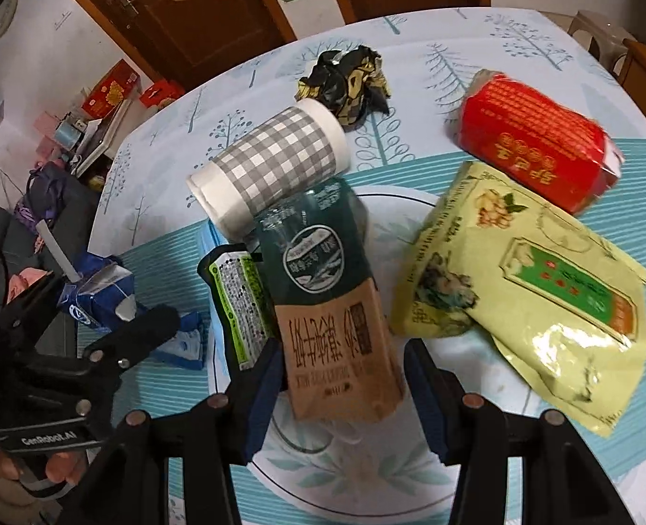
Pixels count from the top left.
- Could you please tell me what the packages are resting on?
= A cloth-covered table
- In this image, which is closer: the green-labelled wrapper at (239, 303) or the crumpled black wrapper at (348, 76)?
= green-labelled wrapper
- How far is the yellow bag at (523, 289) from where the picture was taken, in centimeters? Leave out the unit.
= 9.9
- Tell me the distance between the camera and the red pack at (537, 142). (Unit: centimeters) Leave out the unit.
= 11.3
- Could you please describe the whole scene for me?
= Several packages and wrappers, along with a checked cup-like item, lie on a table covered with a white and teal patterned cloth. Black gripper jaws reach in from the bottom edge, and another black gripper is at the left. Wooden doors and some cluttered belongings can be seen in the background.
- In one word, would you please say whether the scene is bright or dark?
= Bright
